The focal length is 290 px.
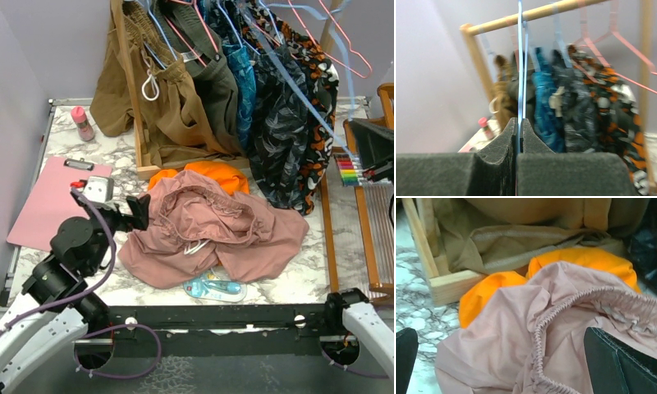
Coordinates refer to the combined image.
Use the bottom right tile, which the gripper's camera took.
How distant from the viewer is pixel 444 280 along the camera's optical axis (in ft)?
1.33

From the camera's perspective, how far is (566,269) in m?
0.36

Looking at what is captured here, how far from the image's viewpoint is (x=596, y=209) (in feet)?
1.28

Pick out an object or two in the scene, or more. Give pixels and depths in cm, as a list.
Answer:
- gathered waistband (578,297): 31.3 cm

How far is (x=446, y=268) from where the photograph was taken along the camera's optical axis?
47.5 centimetres

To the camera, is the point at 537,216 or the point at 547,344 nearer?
the point at 547,344

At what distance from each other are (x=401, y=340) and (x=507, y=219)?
33.1 cm

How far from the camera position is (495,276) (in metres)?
0.39

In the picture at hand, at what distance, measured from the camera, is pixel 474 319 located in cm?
36.5

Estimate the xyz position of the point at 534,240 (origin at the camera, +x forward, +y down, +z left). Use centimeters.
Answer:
(45.5, -8.8, -1.2)

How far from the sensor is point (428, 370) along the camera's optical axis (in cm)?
38.1

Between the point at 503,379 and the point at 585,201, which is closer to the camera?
the point at 503,379

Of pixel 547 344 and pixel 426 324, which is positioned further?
pixel 426 324

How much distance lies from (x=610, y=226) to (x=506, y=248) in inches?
6.60

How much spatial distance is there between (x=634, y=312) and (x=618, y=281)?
47 millimetres

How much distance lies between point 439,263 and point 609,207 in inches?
11.03

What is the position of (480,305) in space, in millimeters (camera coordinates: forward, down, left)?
(386, 13, 62)

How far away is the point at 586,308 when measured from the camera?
362 mm
